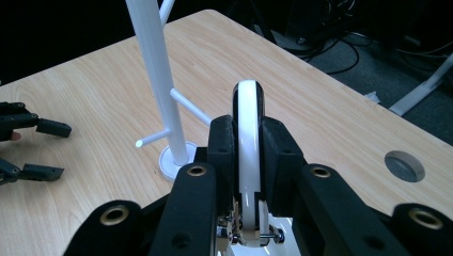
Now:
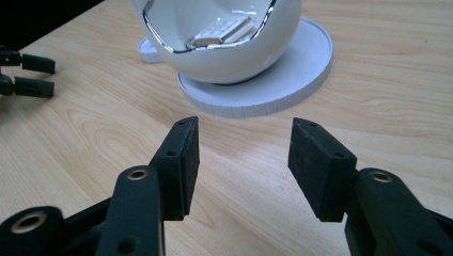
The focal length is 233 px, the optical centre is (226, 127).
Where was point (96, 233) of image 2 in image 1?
on the gripper
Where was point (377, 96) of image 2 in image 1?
out of view
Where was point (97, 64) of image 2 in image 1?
[114, 148]
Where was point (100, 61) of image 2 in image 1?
[118, 144]
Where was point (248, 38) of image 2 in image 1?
out of view
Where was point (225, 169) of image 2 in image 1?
out of view
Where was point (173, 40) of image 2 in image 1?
hidden
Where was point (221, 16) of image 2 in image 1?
hidden
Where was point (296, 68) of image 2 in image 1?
out of view
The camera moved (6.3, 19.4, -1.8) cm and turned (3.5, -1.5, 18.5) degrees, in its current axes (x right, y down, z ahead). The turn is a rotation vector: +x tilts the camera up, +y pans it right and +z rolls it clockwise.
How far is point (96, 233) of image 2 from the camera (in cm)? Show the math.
Same point in image 1: it moves with the camera, so can't triangulate
Depth by eye ≈ 6.2 cm
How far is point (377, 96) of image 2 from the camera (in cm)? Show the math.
Same point in image 1: out of view, so can't triangulate
Depth by eye ≈ 19.6 cm
